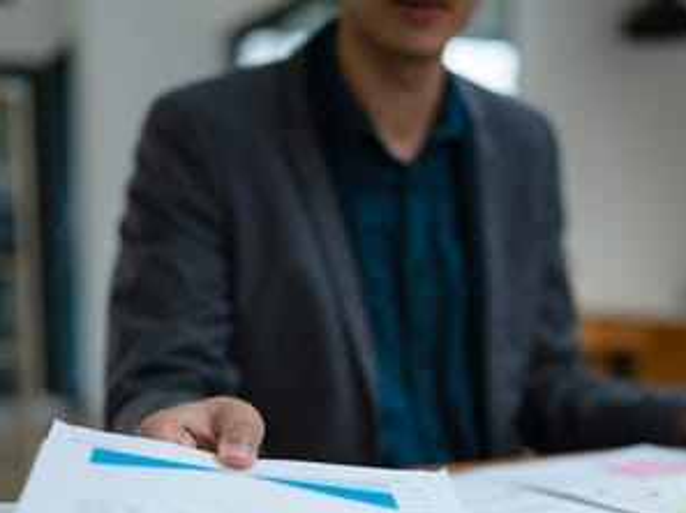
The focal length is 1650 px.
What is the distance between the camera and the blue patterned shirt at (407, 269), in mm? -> approx. 1386 mm
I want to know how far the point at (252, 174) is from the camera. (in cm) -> approx. 132.4 cm
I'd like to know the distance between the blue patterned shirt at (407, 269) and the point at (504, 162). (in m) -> approx. 0.140 m
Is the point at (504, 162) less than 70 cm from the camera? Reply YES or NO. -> NO
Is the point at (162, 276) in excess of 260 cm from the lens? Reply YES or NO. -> NO
